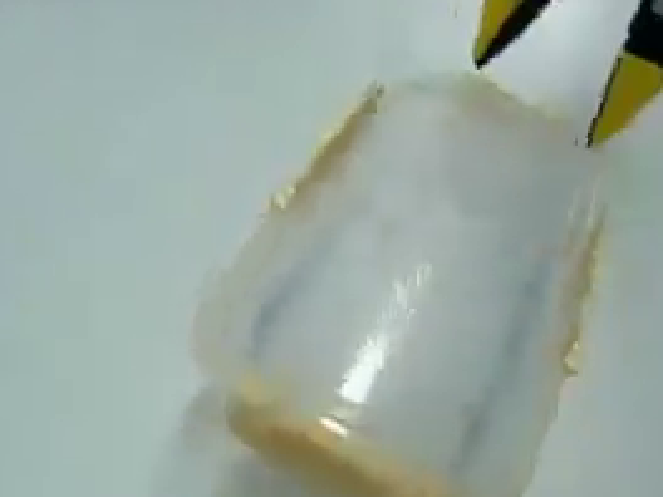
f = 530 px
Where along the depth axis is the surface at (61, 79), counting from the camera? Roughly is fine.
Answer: 0.31 m.
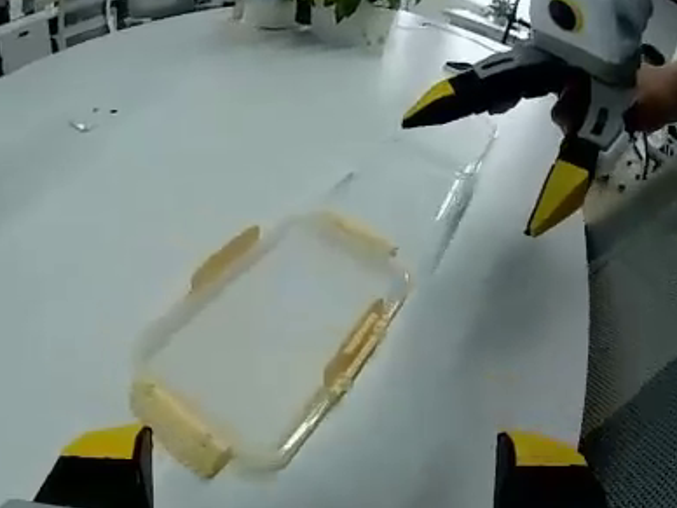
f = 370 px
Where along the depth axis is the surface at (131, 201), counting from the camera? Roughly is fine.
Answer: 0.28 m.
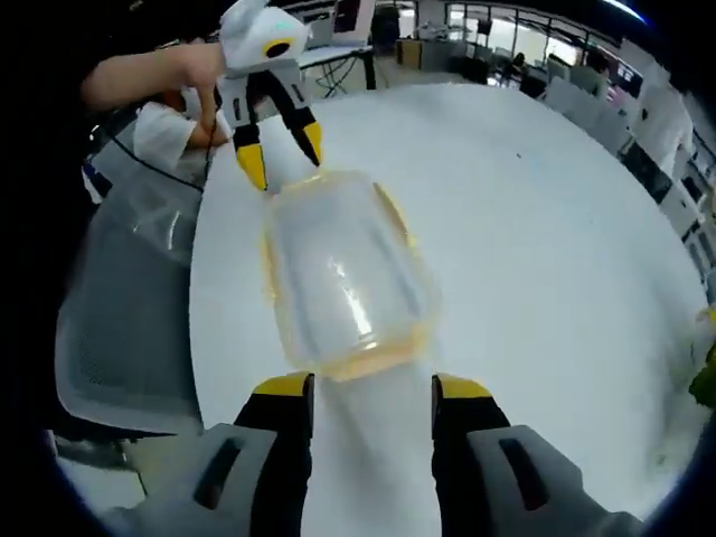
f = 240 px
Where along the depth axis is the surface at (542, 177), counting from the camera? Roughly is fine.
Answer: 0.31 m.
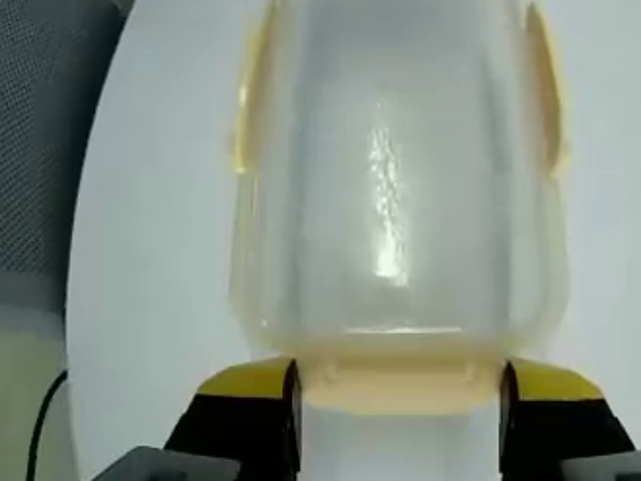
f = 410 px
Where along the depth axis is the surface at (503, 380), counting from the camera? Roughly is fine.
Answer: 0.10 m.
